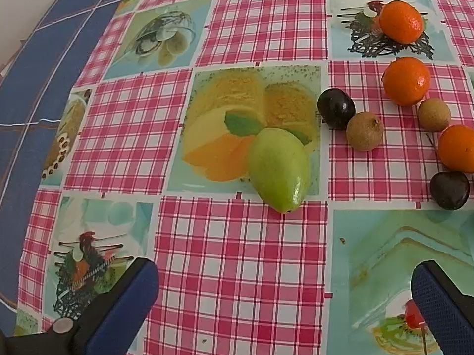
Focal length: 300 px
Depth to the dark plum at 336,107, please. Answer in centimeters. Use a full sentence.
The dark plum at 336,107 sits 20.0 cm from the camera.
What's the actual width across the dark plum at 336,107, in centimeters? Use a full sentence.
The dark plum at 336,107 is roughly 2.7 cm across.
